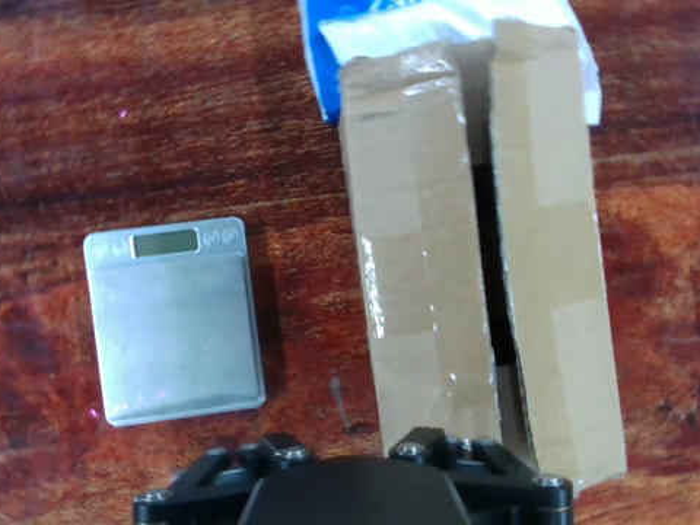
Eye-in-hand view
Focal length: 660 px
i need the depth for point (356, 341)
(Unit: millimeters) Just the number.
446
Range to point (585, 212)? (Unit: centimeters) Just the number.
29.7
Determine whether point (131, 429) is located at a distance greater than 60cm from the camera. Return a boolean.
false
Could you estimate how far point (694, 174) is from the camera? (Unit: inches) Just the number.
17.4
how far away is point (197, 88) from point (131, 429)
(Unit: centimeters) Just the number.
23.5
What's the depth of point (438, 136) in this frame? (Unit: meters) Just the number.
0.287
